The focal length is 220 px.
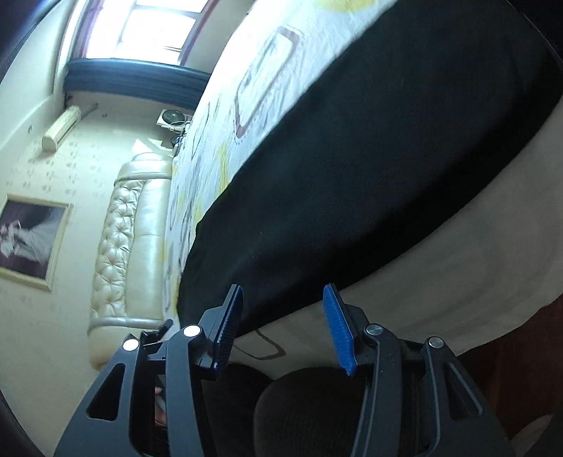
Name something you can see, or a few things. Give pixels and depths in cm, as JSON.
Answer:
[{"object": "pants", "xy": [369, 169], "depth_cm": 11.3}, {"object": "padded headboard", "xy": [123, 239], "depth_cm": 121.0}]

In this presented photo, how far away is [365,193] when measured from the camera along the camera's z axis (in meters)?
0.114

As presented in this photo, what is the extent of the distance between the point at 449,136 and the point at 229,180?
1.020ft

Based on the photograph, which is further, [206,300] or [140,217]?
[140,217]

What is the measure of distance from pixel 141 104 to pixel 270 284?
335.8 centimetres

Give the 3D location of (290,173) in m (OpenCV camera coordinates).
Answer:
(0.006, -0.053, 0.182)

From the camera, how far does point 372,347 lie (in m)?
0.068

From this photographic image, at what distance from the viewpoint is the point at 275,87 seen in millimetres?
242

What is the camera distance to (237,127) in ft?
1.141

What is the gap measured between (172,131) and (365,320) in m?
2.899

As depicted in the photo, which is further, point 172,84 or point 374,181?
point 172,84

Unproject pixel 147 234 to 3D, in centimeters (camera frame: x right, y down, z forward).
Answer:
(-94.9, -0.1, 128.9)

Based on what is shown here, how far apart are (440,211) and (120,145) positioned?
2.883 meters

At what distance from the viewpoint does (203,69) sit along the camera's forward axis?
2160 mm

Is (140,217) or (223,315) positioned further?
(140,217)

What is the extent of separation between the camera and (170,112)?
7.259 ft

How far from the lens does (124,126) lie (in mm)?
2018

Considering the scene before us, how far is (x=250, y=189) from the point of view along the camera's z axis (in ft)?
0.784
